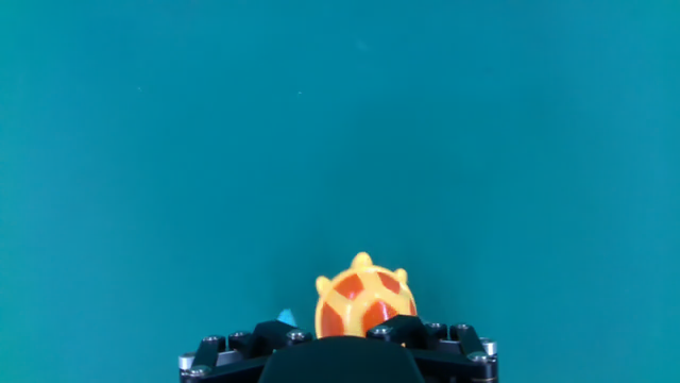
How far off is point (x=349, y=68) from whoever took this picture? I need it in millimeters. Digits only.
380
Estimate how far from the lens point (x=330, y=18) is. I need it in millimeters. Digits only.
389
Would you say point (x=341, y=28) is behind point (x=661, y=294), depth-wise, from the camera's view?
Yes.
